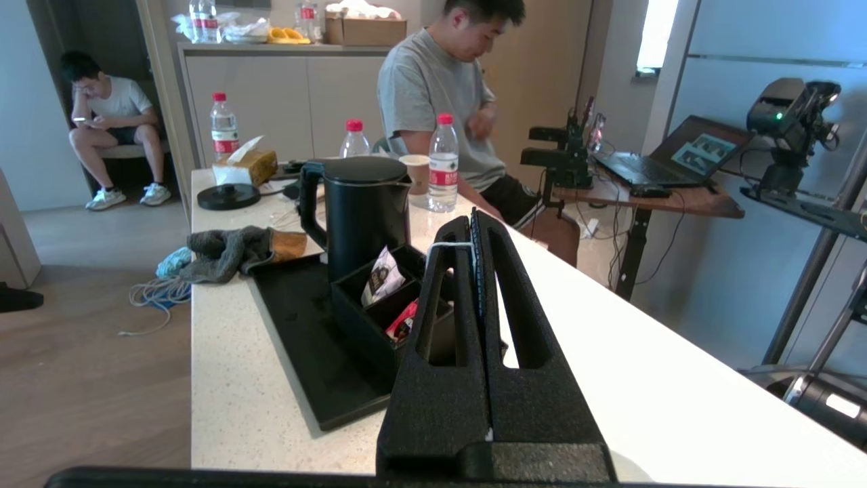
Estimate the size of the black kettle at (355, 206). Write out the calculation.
Physical span ~ 16.1 cm
Endpoints: (351, 158), (360, 266)
Span in the image = sqrt((360 - 351)**2 + (266 - 158)**2) = 108 px
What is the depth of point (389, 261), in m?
0.58
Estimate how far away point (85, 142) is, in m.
2.99
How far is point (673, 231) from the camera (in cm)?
173.4
